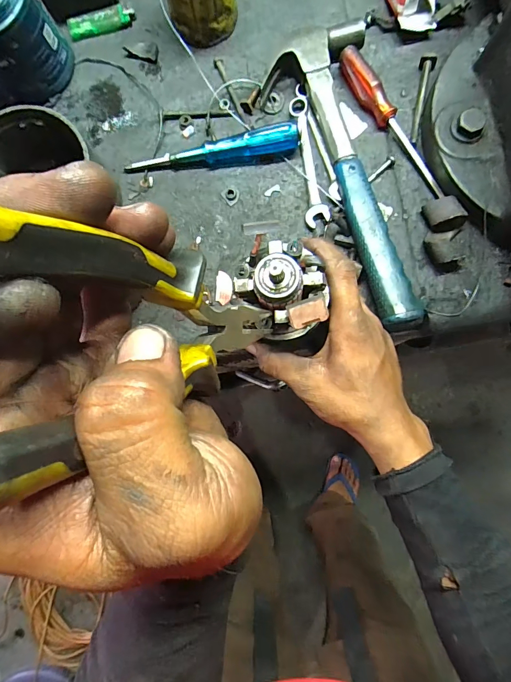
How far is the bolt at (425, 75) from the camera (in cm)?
39.4
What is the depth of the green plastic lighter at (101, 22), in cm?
43.1
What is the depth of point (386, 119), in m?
0.378
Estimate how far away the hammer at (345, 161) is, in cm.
38.1
